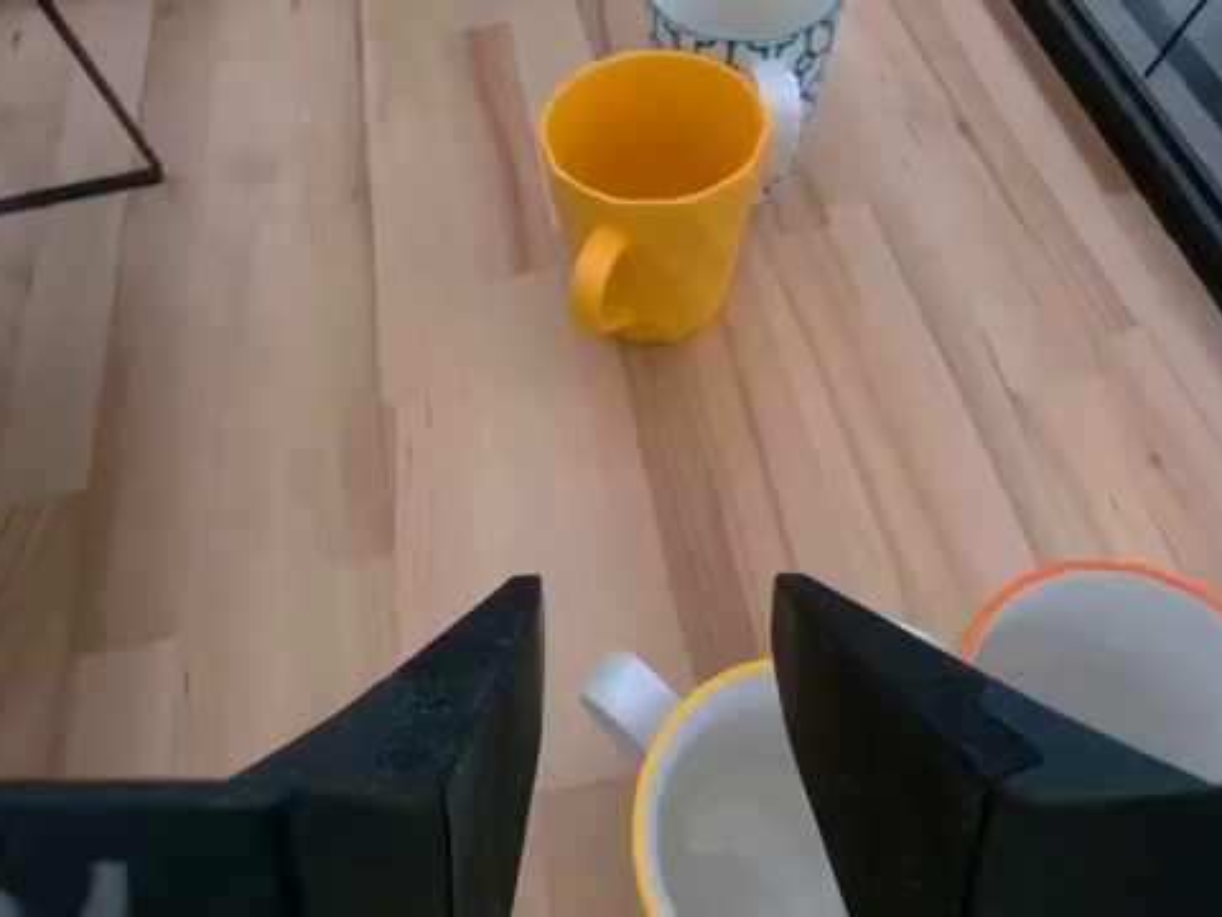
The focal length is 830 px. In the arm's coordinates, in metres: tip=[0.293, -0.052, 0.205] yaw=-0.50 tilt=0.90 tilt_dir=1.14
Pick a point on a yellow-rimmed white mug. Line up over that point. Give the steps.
Yellow-rimmed white mug: at (729, 852)
Going straight down, the gripper lands at: (674, 764)
Error right in the picture ≈ 0.017 m
Error up in the picture ≈ -0.014 m
Picture right, in the arm's axes = (cos(yaw), sin(yaw)) = (cos(-0.50), sin(-0.50)) = (0.878, -0.479)
Picture up, in the arm's axes = (-sin(yaw), cos(yaw)) = (0.479, 0.878)
Move = error right × picture right + error up × picture up = 0.017 × (0.878, -0.479) + (-0.014) × (0.479, 0.878) = (0.008, -0.020) m
Goal = tip + move = (0.293, -0.052) + (0.008, -0.020) = (0.301, -0.072) m
Distance to move = √(0.008² + (-0.020)²) = 0.022 m
Lined up already (within 0.02 m)? 0.022 ≥ 0.02, so no
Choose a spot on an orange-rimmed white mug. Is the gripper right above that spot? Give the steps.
Orange-rimmed white mug: at (1101, 635)
Going straight down, the gripper lands at: (674, 764)
Error right in the picture ≈ 0.120 m
Error up in the picture ≈ 0.036 m
Picture right, in the arm's axes = (cos(yaw), sin(yaw)) = (cos(-0.50), sin(-0.50)) = (0.878, -0.479)
Picture up, in the arm's axes = (-sin(yaw), cos(yaw)) = (0.479, 0.878)
Move = error right × picture right + error up × picture up = 0.120 × (0.878, -0.479) + 0.036 × (0.479, 0.878) = (0.123, -0.026) m
Goal = tip + move = (0.293, -0.052) + (0.123, -0.026) = (0.416, -0.078) m
Distance to move = √(0.123² + (-0.026)²) = 0.126 m
Lined up (within 0.02 m)? 0.126 ≥ 0.02, so no
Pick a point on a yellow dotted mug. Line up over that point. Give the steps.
Yellow dotted mug: at (660, 126)
Going straight down, the gripper lands at: (674, 764)
Error right in the picture ≈ 0.005 m
Error up in the picture ≈ 0.270 m
Picture right, in the arm's axes = (cos(yaw), sin(yaw)) = (cos(-0.50), sin(-0.50)) = (0.878, -0.479)
Picture up, in the arm's axes = (-sin(yaw), cos(yaw)) = (0.479, 0.878)
Move = error right × picture right + error up × picture up = 0.005 × (0.878, -0.479) + 0.270 × (0.479, 0.878) = (0.134, 0.235) m
Goal = tip + move = (0.293, -0.052) + (0.134, 0.235) = (0.427, 0.183) m
Distance to move = √(0.134² + 0.235²) = 0.271 m
Lined up already (within 0.02 m)? 0.271 ≥ 0.02, so no
